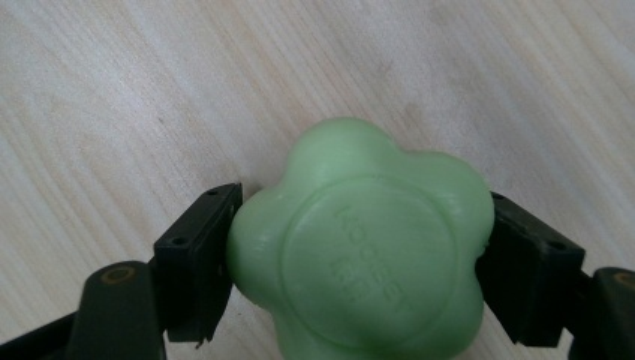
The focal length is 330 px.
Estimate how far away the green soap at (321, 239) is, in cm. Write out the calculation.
Real size ≈ 5.3 cm
Edge pixels: (229, 239), (487, 239)
Size in pixels = 487 − 229 = 258 px
Depth = focal length × real size ÷ size in pixels = 330 × 5.3 ÷ 258 = 6.8 cm
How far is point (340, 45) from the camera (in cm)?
10.2
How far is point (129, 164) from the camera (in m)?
0.10
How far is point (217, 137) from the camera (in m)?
0.10
